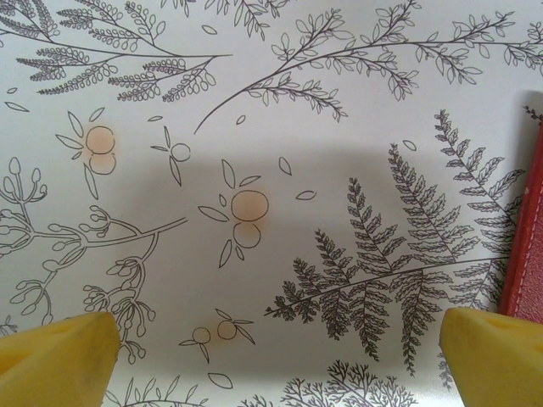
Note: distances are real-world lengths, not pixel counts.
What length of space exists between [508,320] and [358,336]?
45mm

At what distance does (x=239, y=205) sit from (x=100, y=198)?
0.162 feet

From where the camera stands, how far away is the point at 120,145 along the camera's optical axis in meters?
0.12

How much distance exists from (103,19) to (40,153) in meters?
0.05

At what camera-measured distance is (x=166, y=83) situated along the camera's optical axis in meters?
0.12

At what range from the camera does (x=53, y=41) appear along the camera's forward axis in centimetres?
11.7

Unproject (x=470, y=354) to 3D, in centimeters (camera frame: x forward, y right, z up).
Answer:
(8.2, 4.9, -3.8)

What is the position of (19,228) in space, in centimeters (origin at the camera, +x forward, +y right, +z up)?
(11.7, -9.1, -0.9)

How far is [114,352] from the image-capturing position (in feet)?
0.31

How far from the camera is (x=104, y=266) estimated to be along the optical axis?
4.55 inches

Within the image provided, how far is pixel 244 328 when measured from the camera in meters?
0.11

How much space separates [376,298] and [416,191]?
0.04 metres

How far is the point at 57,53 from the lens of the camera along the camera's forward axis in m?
0.12

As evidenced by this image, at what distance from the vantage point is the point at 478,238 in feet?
0.36
